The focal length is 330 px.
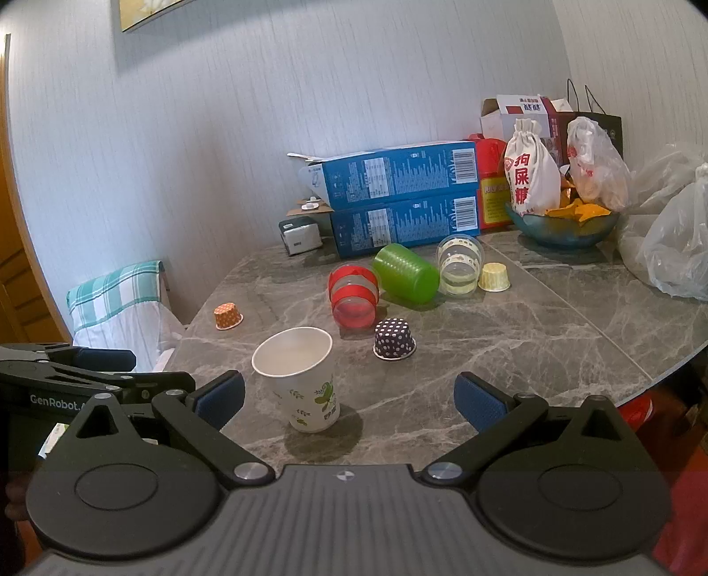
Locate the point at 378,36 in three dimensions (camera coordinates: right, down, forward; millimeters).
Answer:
(71, -712, 693)

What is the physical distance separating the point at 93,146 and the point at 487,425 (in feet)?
3.979

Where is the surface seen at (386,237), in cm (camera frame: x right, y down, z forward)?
(7.0, -12.3, 66.9)

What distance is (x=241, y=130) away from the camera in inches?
30.98

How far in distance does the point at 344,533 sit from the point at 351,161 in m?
0.626

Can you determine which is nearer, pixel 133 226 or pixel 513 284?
pixel 513 284

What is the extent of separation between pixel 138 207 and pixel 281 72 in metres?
0.586

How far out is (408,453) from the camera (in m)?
0.246

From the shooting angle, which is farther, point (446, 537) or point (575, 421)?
point (575, 421)

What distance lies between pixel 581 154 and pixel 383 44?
61.0 cm

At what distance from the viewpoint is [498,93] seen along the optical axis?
0.769 meters

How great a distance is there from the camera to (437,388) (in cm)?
30.6

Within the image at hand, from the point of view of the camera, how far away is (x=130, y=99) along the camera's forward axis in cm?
69.5

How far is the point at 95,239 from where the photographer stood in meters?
0.866

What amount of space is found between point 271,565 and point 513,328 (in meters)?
0.386

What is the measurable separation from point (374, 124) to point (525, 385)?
771mm

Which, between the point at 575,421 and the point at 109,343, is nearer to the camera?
the point at 575,421

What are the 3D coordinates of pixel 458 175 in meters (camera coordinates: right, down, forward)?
(0.216, -0.247, 0.614)

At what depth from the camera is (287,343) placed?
302 mm

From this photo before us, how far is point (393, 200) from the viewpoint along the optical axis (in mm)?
633

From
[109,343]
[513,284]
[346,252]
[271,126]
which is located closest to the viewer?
[513,284]

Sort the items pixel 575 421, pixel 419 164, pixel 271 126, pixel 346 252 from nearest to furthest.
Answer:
pixel 575 421, pixel 419 164, pixel 346 252, pixel 271 126

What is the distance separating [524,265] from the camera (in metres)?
0.501
